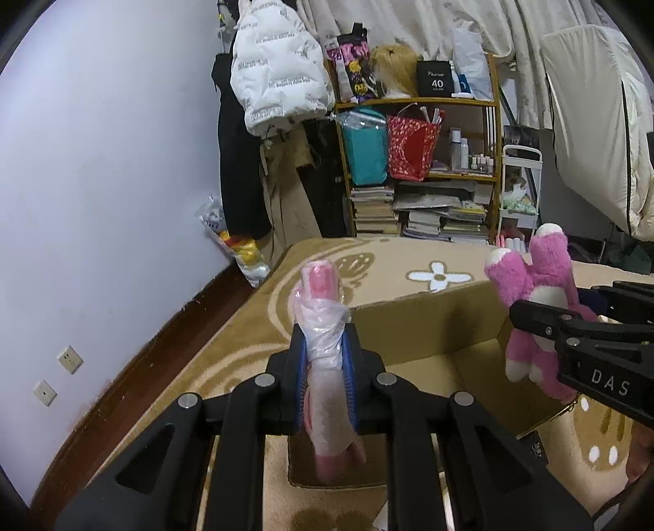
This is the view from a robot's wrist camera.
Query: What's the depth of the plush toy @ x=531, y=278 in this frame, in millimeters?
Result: It's roughly 114 mm from the lens.
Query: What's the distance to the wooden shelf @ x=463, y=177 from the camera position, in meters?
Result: 0.882 m from the camera.
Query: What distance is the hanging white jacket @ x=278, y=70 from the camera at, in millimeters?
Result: The camera is 622 mm from the hanging white jacket @ x=278, y=70.
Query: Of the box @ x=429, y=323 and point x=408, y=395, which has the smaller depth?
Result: Point x=408, y=395 sits closer.
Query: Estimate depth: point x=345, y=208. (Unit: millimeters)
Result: That's 1165 mm.
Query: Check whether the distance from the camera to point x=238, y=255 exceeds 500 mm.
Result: yes
